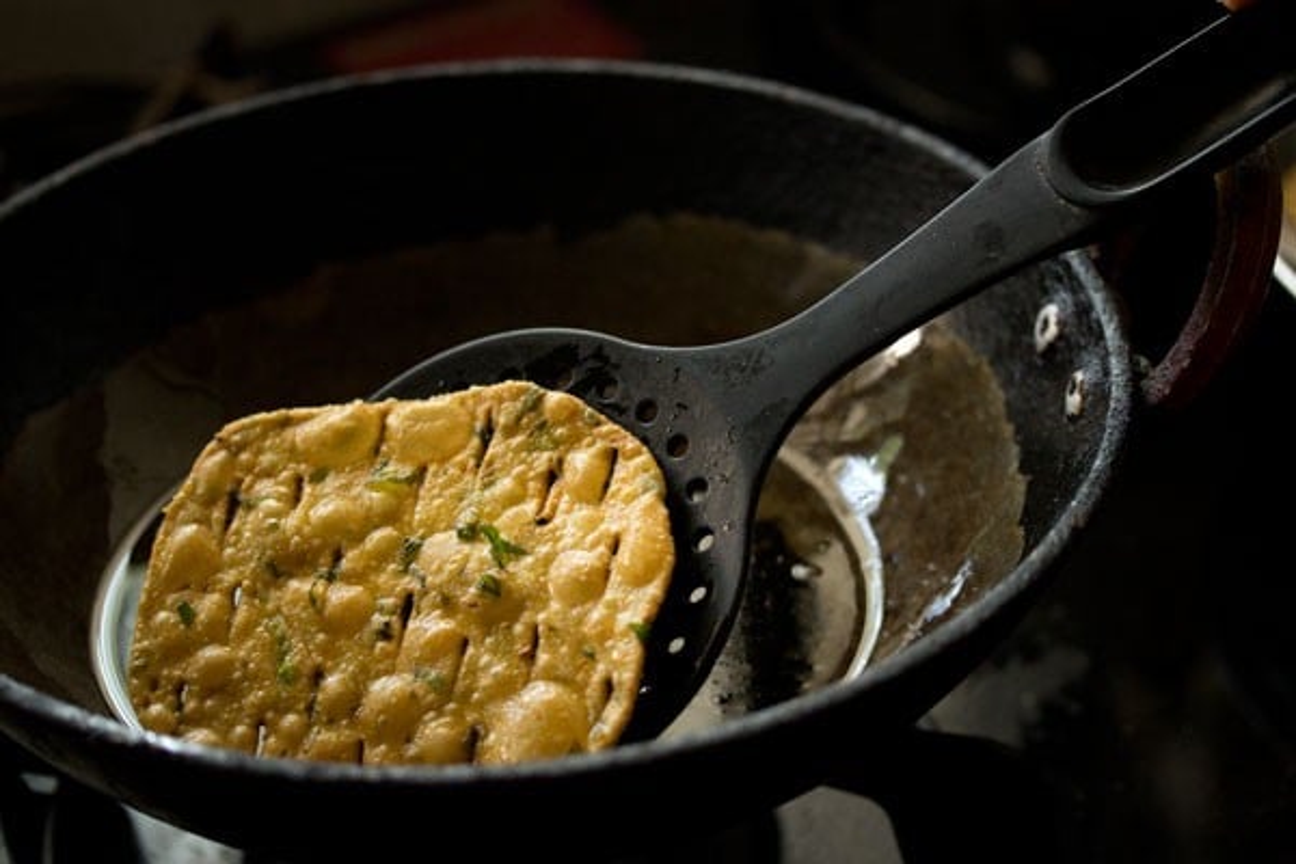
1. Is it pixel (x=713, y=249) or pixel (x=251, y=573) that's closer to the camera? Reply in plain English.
Closer: pixel (x=251, y=573)
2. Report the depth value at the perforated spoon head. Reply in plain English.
It's roughly 20.3 inches from the lens.
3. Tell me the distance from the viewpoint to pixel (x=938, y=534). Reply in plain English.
Its depth is about 21.9 inches.
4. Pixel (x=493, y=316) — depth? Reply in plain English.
It's about 24.8 inches away.
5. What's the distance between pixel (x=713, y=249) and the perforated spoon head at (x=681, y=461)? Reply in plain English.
Around 5.0 inches, point to point.
